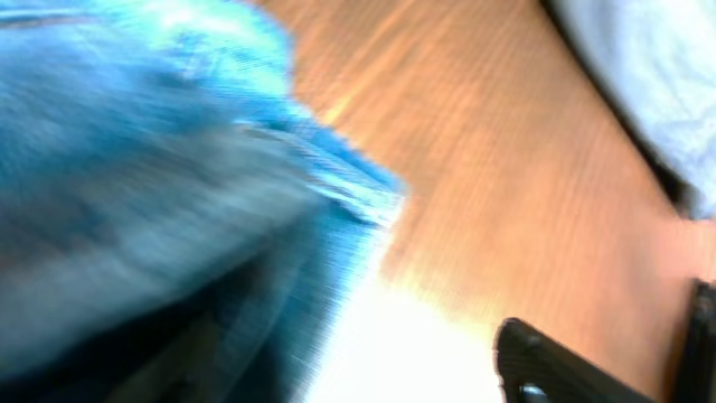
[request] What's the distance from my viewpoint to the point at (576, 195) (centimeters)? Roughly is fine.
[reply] Roughly 26 cm from the viewpoint.
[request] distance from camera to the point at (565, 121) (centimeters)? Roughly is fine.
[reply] I'd say 26 cm.
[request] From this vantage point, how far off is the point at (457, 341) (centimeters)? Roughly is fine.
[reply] Looks like 20 cm.
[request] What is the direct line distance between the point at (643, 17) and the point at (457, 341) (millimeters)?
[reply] Somewhere around 272 mm.
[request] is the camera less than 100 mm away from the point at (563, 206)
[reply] Nope.
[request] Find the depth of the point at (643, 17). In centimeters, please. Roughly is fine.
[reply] I'd say 27 cm.
